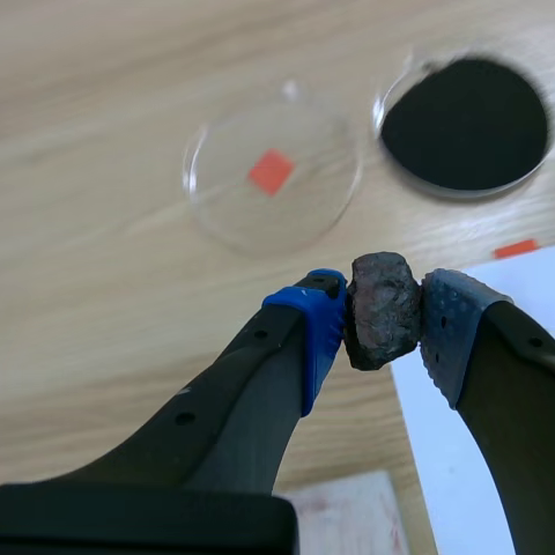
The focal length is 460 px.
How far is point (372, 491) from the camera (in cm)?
18.4
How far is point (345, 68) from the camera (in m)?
0.241
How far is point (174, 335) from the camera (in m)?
0.221
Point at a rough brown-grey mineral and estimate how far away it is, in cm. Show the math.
Pixel: (383, 300)
Edge pixels: (382, 252), (382, 365)
Apparent size = 365 - 252 = 113 px
Physical size ≈ 3.3 cm
Distance from the camera = focal length * physical size / apparent size = 460 * 3.3 / 113 = 13.4 cm
